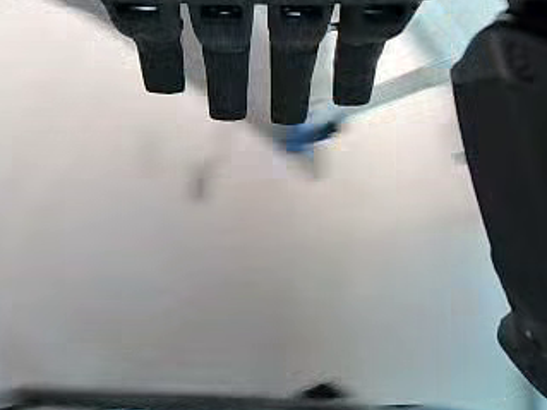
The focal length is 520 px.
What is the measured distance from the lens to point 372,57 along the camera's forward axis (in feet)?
0.45

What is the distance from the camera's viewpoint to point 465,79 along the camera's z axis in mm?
89

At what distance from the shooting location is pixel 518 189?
3.59 inches

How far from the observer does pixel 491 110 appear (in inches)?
3.42

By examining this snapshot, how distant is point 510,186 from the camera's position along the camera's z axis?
0.09 meters

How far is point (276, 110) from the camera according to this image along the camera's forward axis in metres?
0.15

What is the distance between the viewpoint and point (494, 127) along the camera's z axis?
0.289 feet

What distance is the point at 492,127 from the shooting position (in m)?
0.09
